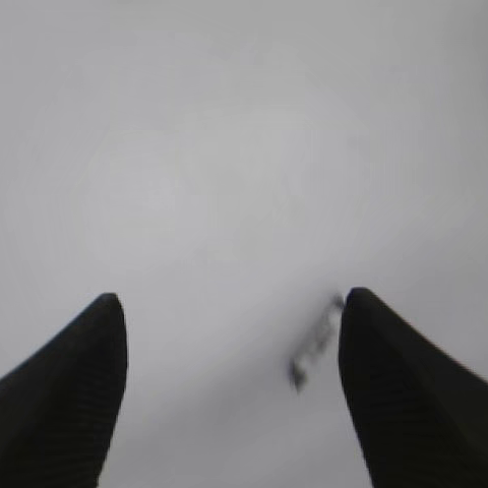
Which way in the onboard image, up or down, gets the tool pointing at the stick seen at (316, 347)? down
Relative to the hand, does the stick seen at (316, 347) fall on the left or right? right
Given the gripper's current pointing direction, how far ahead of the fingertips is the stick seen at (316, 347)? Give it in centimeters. 15.1
